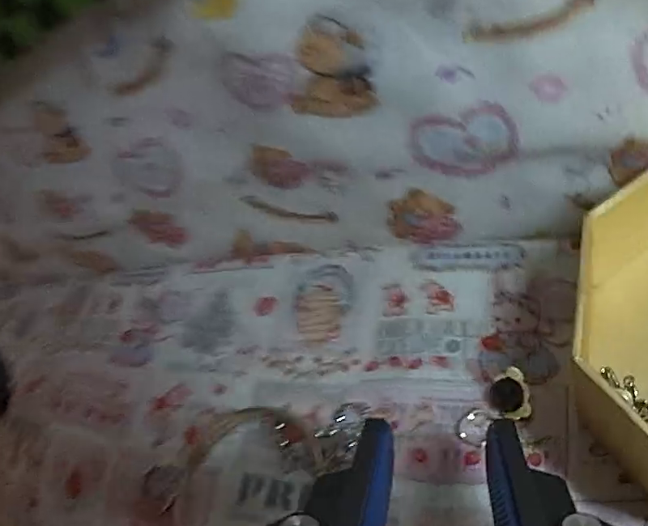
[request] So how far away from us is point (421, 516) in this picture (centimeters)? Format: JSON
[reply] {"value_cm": 13.2}
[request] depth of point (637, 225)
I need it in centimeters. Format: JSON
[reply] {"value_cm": 14.5}
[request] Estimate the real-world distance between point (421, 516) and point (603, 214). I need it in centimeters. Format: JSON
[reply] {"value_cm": 10.9}
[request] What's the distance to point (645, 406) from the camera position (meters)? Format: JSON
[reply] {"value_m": 0.118}
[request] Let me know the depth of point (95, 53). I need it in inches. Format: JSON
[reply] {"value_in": 6.3}
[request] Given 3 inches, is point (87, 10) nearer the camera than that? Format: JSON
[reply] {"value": false}
